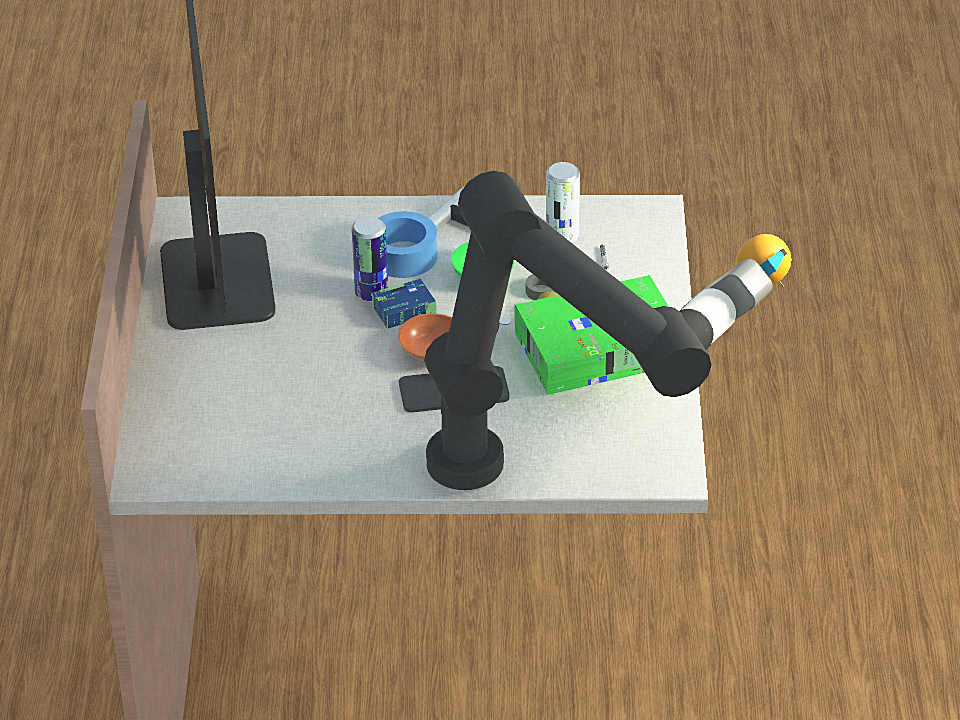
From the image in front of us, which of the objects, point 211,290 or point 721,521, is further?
point 721,521

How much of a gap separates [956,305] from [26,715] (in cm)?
211.5

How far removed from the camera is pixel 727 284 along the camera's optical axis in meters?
3.799

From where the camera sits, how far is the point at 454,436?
3903mm

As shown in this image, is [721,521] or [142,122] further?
[721,521]

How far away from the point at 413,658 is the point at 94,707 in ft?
1.894

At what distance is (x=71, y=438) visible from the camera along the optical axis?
5370mm

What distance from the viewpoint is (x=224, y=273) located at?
4306 millimetres

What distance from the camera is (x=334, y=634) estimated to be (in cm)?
496.5

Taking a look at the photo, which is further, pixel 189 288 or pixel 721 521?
pixel 721 521

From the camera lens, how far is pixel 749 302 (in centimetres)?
379.3

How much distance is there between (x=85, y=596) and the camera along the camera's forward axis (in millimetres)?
5043

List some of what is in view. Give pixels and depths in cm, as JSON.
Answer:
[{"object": "box", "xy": [403, 302], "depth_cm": 421.9}, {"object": "can", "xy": [563, 199], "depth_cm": 430.0}]

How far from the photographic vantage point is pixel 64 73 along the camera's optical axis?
20.722ft

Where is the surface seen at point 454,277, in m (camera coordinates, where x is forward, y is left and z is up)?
(4.309, 0.040, 0.131)

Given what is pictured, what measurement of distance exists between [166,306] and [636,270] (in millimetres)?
745

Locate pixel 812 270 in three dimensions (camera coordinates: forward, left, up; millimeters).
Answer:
(5745, -703, 189)

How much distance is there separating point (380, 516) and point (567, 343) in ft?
3.909
